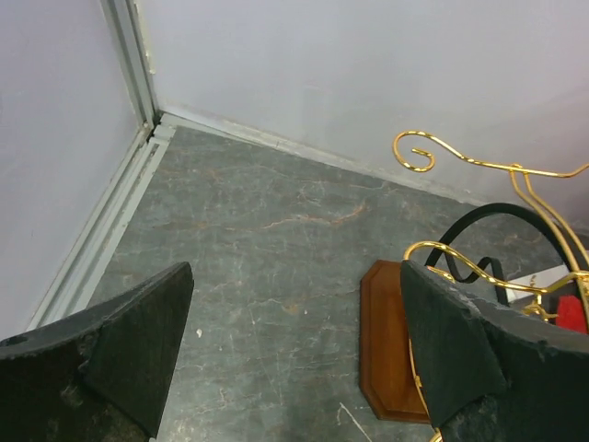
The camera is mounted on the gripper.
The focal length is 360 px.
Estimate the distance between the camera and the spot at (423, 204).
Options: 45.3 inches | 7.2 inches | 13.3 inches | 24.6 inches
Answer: 24.6 inches
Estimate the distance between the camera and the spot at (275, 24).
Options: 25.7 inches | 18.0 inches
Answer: 18.0 inches
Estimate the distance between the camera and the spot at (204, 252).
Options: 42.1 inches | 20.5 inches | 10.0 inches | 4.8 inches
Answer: 20.5 inches
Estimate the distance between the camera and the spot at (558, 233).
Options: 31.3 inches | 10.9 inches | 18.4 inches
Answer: 10.9 inches
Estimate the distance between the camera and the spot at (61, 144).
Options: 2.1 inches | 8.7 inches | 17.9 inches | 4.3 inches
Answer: 17.9 inches
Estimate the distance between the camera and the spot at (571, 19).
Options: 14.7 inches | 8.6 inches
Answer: 14.7 inches
